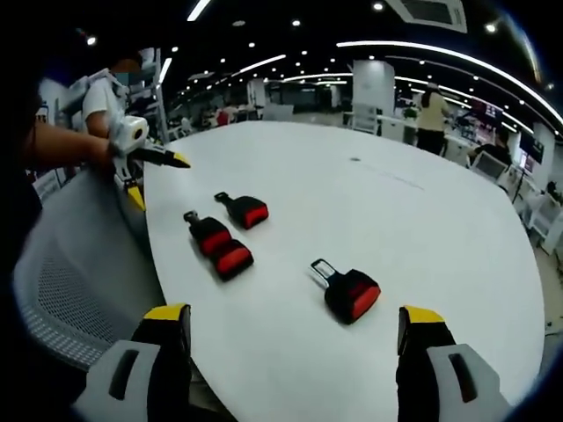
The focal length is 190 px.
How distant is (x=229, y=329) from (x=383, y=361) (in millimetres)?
172

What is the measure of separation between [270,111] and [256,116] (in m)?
3.848

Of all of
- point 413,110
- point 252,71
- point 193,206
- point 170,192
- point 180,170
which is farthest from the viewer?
point 252,71

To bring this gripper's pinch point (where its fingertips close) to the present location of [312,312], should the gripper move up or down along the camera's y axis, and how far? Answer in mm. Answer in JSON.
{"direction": "down", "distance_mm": 46}

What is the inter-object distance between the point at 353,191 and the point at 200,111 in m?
5.945

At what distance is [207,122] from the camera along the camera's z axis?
453.8cm

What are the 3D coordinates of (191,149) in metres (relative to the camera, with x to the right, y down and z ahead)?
(-0.530, -0.373, 0.890)

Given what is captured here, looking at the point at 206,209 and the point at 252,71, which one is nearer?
the point at 206,209

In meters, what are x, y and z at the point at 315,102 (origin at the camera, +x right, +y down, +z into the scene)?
(0.863, -3.506, 4.883)

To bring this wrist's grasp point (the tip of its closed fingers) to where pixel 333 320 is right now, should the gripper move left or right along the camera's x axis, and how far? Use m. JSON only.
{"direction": "right", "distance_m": 0.048}

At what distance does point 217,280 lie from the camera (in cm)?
22.9

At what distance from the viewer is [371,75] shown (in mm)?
3642

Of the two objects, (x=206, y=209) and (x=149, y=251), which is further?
(x=206, y=209)

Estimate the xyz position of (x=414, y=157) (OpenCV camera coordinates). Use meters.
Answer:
(0.582, -0.271, 0.675)

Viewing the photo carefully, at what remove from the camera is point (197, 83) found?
420.5 cm

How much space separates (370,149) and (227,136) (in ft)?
2.829

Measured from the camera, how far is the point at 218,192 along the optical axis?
436 millimetres

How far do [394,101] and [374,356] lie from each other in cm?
557.6

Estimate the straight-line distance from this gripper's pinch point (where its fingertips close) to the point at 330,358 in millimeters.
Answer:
91

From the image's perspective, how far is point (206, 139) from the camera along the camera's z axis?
110.9cm

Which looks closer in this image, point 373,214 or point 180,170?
point 373,214

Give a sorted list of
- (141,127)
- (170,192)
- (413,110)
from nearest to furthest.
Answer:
(141,127) → (170,192) → (413,110)

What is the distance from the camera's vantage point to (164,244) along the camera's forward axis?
285 mm

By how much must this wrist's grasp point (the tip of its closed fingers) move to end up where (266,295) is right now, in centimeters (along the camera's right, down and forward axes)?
(-2.8, 3.4, 8.6)

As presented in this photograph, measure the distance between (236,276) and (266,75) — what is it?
21.335ft

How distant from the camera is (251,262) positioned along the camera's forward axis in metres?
0.241

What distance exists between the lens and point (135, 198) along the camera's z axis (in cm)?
24.0
